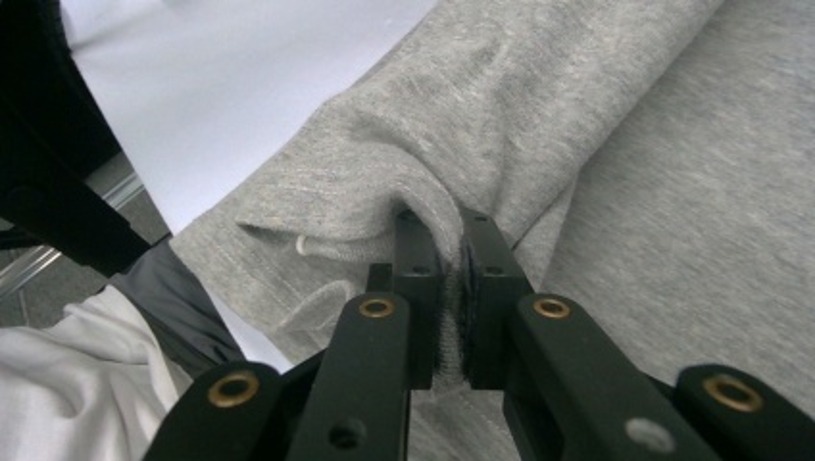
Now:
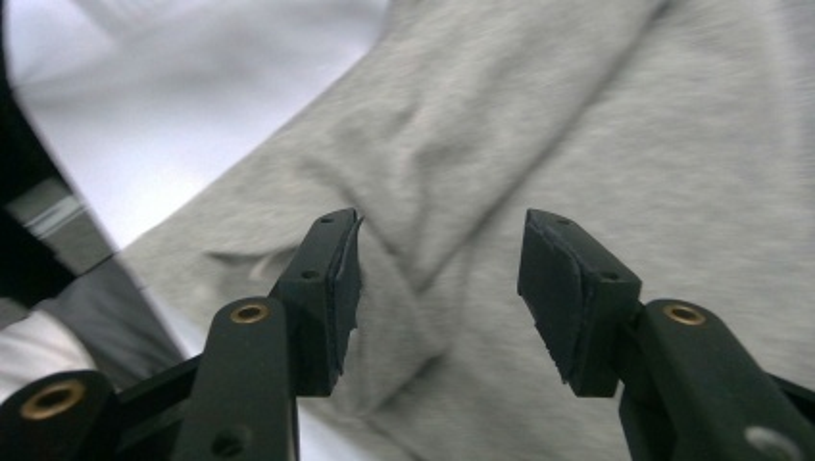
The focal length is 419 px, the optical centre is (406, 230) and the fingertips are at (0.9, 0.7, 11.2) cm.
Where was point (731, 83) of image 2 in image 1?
out of view
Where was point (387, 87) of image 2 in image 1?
[463, 26]
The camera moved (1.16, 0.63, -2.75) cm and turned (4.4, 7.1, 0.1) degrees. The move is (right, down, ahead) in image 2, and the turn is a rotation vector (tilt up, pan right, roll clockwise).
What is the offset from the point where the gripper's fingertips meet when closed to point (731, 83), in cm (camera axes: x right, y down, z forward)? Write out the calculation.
In image 1: out of view, so can't triangulate
Depth ≈ 19.0 cm
Right of the camera ≈ 14.9 cm
Down from the camera ≈ -6.7 cm
Offset = (right, down, depth) - fingertips = (14.9, -6.7, 19.0) - (0.9, 0.7, 11.2) = (14.0, -7.4, 7.8) cm
Between the fingers? no
